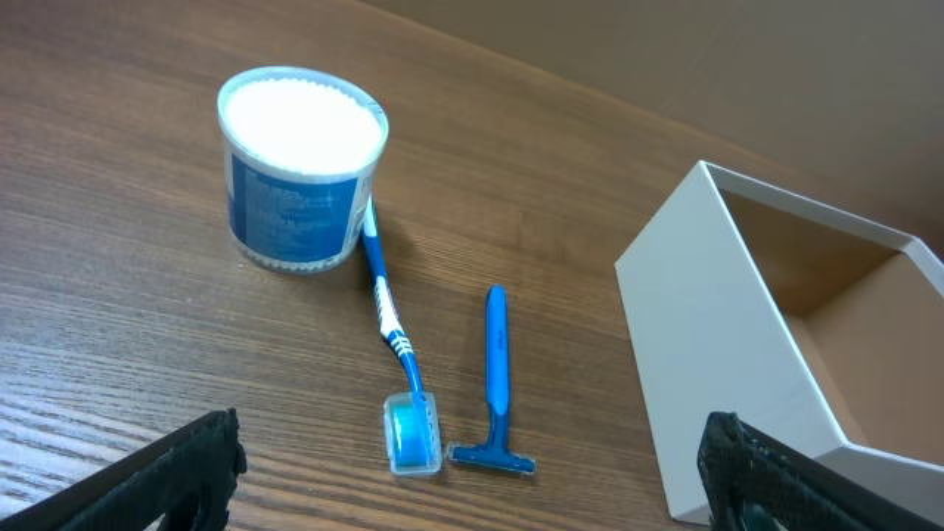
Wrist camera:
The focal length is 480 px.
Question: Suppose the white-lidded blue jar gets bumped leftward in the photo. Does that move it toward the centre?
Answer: no

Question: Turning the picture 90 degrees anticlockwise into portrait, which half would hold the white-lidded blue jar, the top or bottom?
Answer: bottom

